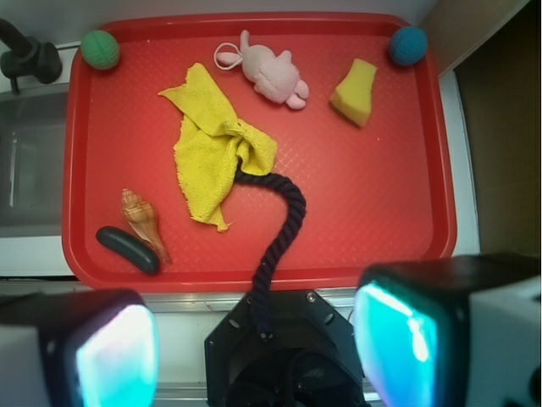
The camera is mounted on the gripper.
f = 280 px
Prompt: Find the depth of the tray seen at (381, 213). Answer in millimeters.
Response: The depth is 296 millimeters.

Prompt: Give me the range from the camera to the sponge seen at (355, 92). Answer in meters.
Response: 0.292 meters or so.

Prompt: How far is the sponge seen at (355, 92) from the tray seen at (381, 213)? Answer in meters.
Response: About 0.131 meters, straight-line.

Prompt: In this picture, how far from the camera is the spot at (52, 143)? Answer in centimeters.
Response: Estimated at 32.2 centimeters.

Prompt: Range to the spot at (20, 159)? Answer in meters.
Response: It's about 0.322 meters away.

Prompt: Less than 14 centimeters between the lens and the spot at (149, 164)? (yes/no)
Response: no

